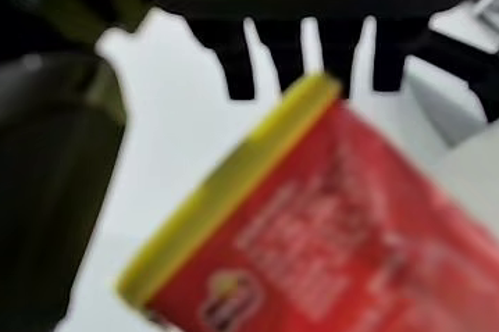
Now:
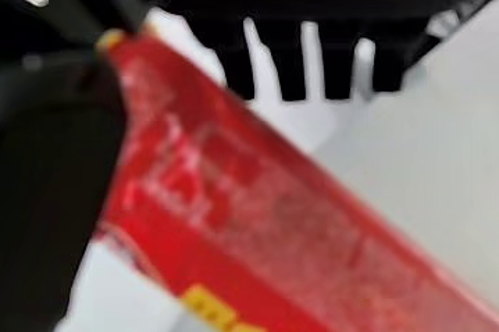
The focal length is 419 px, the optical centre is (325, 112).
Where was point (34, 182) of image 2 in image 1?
on the gripper
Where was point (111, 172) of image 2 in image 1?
on the gripper
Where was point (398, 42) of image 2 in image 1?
on the gripper
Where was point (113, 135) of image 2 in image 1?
on the gripper
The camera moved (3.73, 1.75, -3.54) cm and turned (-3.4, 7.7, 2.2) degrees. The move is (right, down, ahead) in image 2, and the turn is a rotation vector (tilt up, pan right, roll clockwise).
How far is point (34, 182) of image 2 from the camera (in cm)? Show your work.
In image 1: it moves with the camera, so can't triangulate
Depth by eye: about 5.8 cm
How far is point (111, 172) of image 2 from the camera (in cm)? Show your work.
In image 1: it moves with the camera, so can't triangulate
Depth by eye: about 7.0 cm
